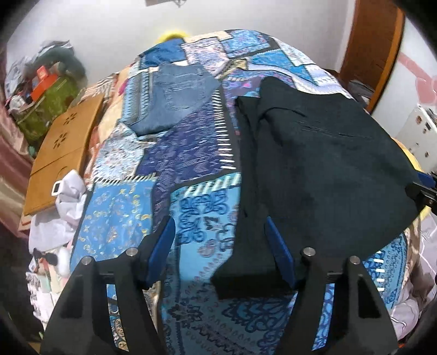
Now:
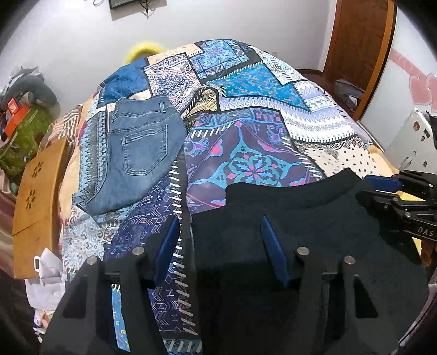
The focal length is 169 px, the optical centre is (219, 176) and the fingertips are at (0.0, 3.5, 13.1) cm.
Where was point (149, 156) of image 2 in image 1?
[189, 99]
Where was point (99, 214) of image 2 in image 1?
[140, 135]
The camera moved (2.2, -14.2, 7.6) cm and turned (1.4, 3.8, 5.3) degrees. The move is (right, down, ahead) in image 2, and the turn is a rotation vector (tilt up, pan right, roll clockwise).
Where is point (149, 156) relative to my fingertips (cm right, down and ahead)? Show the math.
In image 1: (189, 99)
Lens distortion: too large to triangulate
Depth ≈ 32.4 cm
Right of the camera ≈ -14.4 cm
Down from the camera ≈ -4.2 cm
Offset = (right, down, depth) − fingertips = (-14.4, -4.2, 32.4) − (0.0, 3.5, 13.1) = (-14.4, -7.7, 19.3) cm
Is that point where the fingertips would close? no
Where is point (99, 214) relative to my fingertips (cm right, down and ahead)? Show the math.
In image 1: (140, 135)
Lens distortion: too large to triangulate
Depth ≈ 25.7 cm
Right of the camera ≈ -22.8 cm
Down from the camera ≈ 7.2 cm
Offset = (right, down, depth) − fingertips = (-22.8, 7.2, 25.7) − (0.0, 3.5, 13.1) = (-22.8, 3.7, 12.6) cm
Is that point where the fingertips would close? no
